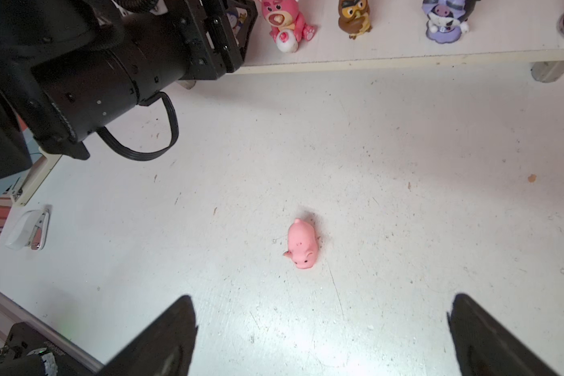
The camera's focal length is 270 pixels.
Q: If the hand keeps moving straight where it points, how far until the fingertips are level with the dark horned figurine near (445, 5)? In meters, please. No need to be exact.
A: Close to 0.17 meters.
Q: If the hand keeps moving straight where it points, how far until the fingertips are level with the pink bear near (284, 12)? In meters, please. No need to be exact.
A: Close to 0.23 meters.
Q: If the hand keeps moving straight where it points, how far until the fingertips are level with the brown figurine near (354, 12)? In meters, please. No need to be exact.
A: Close to 0.22 meters.
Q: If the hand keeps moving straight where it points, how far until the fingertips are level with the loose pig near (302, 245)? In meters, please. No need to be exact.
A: Close to 0.16 meters.
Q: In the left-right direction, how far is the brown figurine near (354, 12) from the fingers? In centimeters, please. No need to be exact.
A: Close to 3 centimeters right.
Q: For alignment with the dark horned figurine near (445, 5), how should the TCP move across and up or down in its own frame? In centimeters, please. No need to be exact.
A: It's 9 centimeters right and 9 centimeters up.
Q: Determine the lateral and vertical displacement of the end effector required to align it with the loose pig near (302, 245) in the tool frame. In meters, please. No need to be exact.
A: Move 0.02 meters left and 0.12 meters down.
